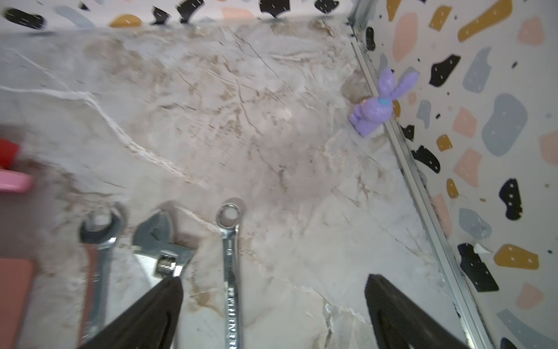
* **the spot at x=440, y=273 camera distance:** 23 centimeters.
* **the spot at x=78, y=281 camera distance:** 20 centimeters.
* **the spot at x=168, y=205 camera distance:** 23 centimeters.
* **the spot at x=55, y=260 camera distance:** 20 centimeters.
